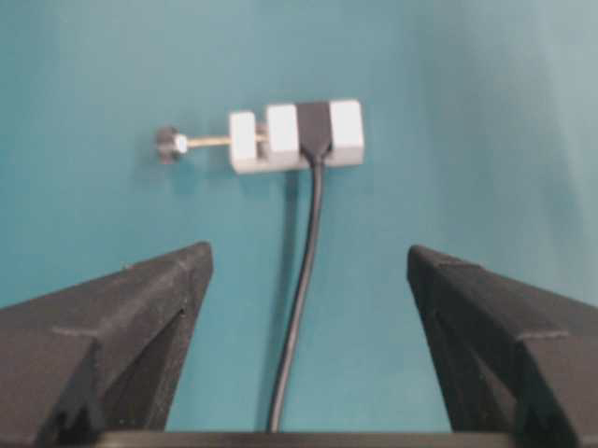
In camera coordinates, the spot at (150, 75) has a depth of 334 mm.
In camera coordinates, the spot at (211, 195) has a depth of 305 mm.
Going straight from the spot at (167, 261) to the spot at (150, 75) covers 232 mm.
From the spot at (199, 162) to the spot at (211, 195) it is 20 mm.
